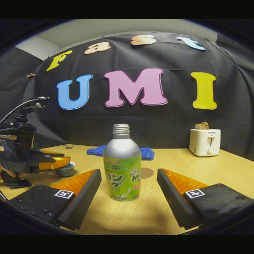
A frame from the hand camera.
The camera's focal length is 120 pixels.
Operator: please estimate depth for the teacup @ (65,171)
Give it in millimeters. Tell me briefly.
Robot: Looks like 270 mm.
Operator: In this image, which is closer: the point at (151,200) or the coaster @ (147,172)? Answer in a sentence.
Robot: That would be the point at (151,200).
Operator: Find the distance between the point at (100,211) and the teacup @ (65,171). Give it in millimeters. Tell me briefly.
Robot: Looks like 179 mm.
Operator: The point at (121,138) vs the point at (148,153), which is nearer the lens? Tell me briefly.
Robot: The point at (121,138).
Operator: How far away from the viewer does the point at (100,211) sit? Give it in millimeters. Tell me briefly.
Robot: Maybe 152 mm.
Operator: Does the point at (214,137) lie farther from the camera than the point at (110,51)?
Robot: No
